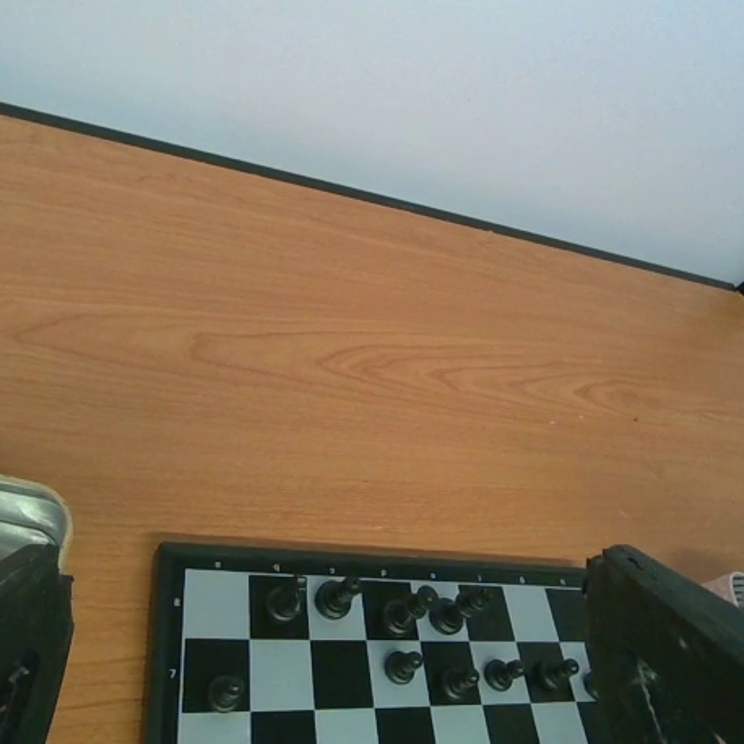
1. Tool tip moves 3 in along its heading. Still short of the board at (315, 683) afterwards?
yes
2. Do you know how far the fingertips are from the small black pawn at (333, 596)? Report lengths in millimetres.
247 mm
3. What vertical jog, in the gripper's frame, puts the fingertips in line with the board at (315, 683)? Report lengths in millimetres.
down: 201 mm
